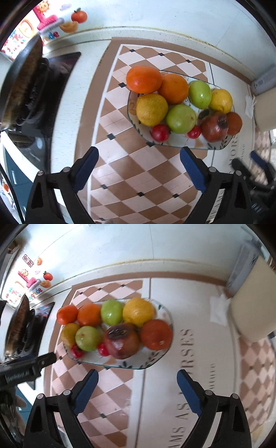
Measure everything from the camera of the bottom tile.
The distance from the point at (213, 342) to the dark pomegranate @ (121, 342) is 8 inches.
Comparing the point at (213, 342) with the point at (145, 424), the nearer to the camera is the point at (145, 424).
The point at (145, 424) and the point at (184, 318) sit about 10 inches from each other.
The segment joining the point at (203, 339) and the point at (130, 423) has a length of 10 inches.
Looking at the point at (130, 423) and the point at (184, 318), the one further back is the point at (184, 318).
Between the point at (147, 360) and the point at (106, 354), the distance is 3 inches.
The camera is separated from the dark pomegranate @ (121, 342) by 6 inches.
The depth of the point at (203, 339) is 8 inches.
